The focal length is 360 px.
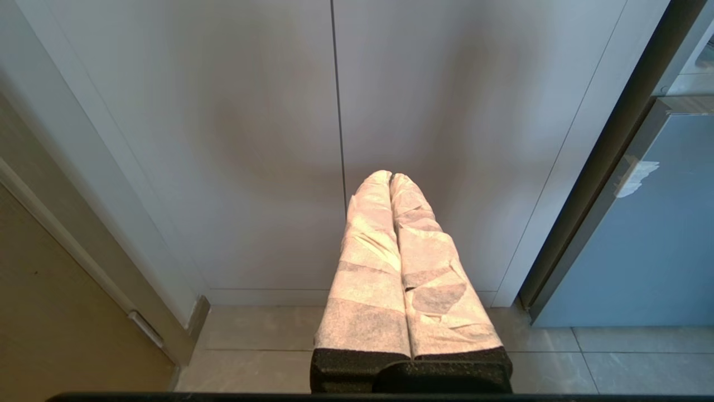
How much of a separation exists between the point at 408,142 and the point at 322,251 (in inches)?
16.96

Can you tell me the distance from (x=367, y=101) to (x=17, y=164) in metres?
0.574

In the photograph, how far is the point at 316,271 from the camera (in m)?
1.111

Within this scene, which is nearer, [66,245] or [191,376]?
[66,245]

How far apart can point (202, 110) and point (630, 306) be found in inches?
49.22

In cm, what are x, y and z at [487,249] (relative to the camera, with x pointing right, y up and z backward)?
(36.2, -13.4, -101.4)

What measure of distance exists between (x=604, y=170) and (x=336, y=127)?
575mm

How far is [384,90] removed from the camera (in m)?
0.681

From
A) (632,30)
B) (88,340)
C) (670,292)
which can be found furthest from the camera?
(670,292)

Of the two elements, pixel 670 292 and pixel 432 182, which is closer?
pixel 432 182

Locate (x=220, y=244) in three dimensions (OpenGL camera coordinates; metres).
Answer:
(-0.380, -0.123, -1.023)

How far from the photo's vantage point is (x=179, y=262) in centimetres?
108.6

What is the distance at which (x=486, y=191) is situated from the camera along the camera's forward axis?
0.859m

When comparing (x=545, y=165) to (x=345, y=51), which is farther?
(x=545, y=165)

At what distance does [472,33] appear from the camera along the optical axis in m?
0.603

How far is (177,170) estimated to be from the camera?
826 mm

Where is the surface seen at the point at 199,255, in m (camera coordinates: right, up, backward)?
(-0.456, -0.160, -1.064)

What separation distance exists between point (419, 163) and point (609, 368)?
887mm

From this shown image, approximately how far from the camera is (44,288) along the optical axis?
64.8 cm

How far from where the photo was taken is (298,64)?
648mm

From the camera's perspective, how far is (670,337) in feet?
3.723

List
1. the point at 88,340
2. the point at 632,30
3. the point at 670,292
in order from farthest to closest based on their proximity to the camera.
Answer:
the point at 670,292
the point at 88,340
the point at 632,30

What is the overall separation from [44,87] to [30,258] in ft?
0.951
